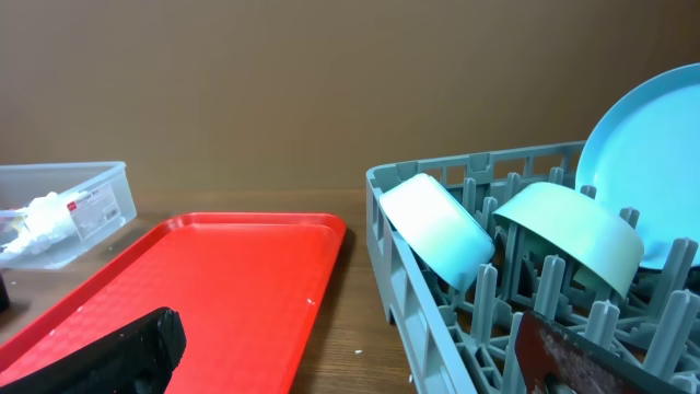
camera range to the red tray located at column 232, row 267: 450 mm
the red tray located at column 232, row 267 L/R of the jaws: Left
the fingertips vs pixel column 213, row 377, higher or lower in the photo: Higher
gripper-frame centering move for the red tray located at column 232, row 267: 147 mm left and 198 mm down
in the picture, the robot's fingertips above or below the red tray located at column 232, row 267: Below
